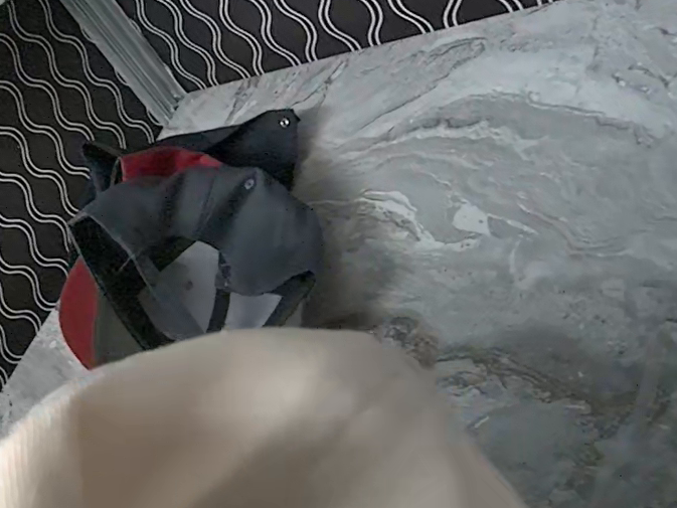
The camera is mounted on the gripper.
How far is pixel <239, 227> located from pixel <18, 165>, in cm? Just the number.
40.6
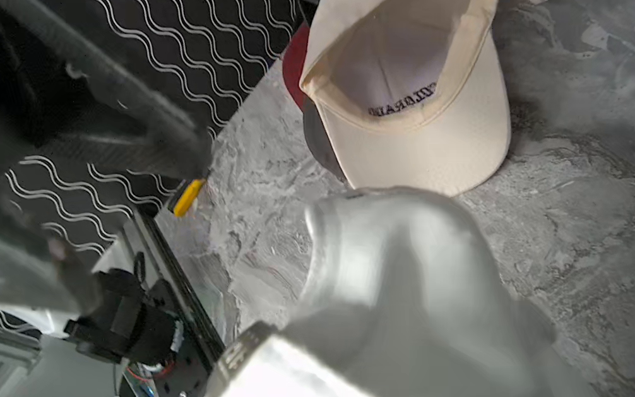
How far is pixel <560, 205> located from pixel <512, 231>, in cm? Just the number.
4.4
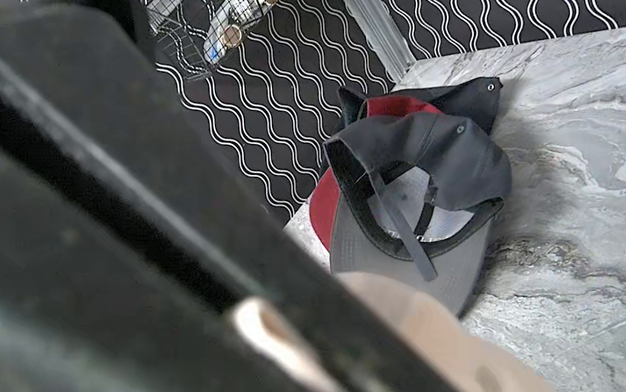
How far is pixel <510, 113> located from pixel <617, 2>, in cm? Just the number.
17.9
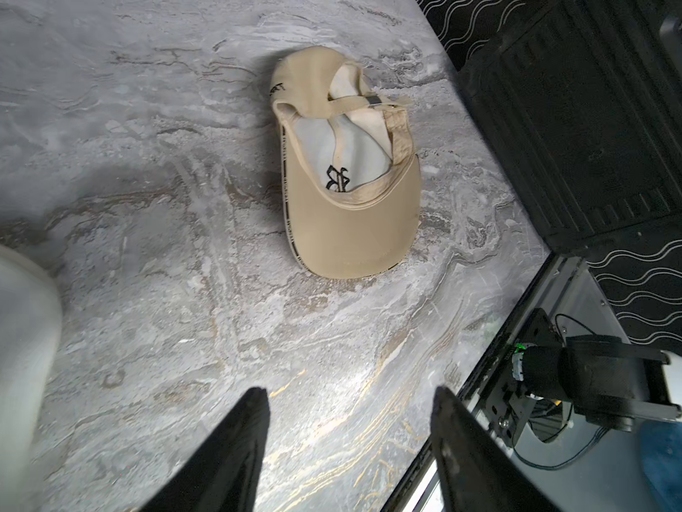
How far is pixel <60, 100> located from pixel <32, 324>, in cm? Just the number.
17.8
